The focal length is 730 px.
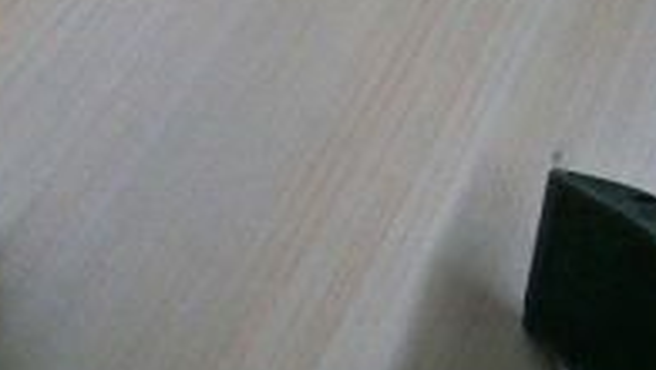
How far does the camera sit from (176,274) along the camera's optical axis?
102 mm

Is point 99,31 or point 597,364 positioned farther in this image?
point 99,31

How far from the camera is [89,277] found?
99 mm

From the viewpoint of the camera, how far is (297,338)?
10.2cm

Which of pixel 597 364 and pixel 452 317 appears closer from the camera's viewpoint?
pixel 597 364

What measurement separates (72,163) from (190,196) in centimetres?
1.9

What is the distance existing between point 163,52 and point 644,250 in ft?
0.24

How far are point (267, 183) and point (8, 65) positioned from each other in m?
0.05

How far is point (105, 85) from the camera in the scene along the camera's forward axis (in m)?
0.11

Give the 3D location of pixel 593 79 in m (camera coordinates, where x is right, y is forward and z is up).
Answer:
(0.042, 0.130, 0.018)

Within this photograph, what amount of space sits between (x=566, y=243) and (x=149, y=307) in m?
0.05

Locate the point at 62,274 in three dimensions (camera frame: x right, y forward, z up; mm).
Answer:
(-37, 99, -13)

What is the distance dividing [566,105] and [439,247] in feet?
0.11

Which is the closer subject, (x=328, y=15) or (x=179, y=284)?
(x=179, y=284)

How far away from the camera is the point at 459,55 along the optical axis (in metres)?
0.13

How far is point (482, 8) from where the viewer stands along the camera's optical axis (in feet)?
0.43

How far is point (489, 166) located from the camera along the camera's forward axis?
11.9cm

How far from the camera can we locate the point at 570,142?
123mm

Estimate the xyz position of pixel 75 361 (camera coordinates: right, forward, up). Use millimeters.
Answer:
(-34, 94, -24)

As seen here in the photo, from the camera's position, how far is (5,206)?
3.97 inches

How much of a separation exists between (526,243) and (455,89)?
27mm
